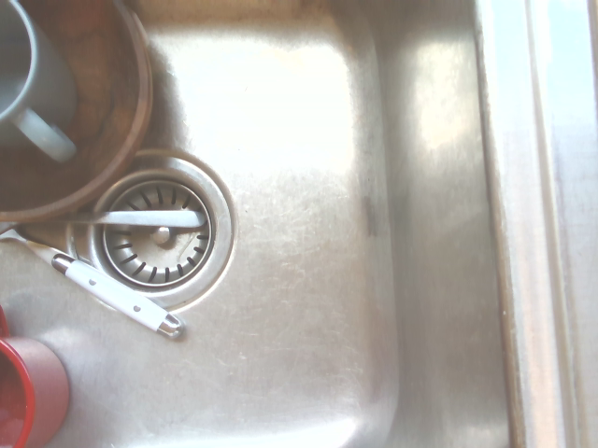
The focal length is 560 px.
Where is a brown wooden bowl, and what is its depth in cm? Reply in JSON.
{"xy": [96, 35], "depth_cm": 40.1}
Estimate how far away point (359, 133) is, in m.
0.419
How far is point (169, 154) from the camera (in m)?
0.410
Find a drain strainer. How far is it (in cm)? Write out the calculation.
Location: (152, 257)
Endpoints: (103, 233), (211, 233)
Size in the image = 211 - 103 = 108 px
Physical size ≈ 7.7 cm
Depth = focal length · physical size / size in the image = 560 · 7.7 / 108 = 39.9 cm
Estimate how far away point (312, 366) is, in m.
0.397
